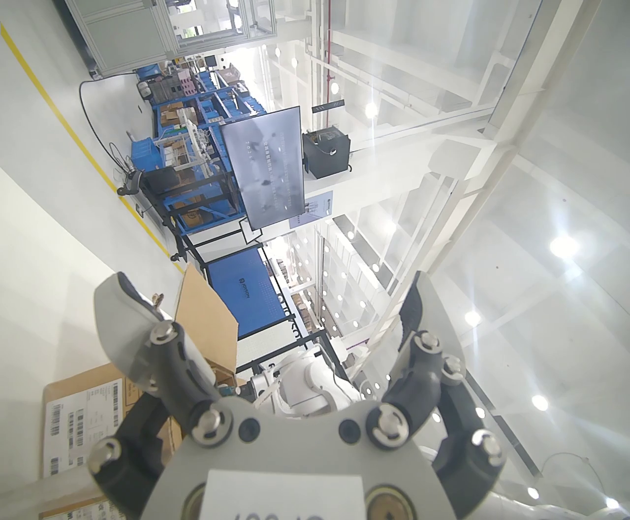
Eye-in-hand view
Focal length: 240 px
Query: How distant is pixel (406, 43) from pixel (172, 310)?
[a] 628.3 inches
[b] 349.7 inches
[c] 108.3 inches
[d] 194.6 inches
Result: [d] 194.6 inches
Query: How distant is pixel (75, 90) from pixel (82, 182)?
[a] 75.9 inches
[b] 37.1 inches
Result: [b] 37.1 inches
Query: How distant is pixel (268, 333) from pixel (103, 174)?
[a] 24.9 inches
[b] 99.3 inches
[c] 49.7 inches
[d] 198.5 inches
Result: [b] 99.3 inches
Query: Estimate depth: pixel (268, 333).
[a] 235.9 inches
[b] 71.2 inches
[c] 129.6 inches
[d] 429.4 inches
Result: [c] 129.6 inches
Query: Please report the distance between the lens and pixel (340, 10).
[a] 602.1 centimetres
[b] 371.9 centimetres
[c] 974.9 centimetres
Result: [b] 371.9 centimetres
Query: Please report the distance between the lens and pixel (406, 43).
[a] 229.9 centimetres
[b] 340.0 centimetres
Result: [b] 340.0 centimetres
